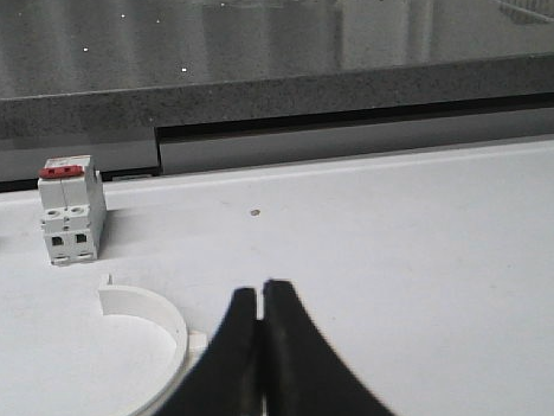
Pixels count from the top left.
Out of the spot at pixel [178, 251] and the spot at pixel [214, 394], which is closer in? spot at pixel [214, 394]
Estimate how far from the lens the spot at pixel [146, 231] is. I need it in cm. 49.5
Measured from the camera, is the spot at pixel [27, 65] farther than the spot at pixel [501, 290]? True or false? True.
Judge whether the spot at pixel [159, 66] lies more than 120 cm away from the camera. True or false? False.
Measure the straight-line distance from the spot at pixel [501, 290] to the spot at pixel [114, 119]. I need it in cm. 35.5
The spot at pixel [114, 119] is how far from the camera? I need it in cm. 53.2
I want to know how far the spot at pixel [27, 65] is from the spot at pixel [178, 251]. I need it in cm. 29.3
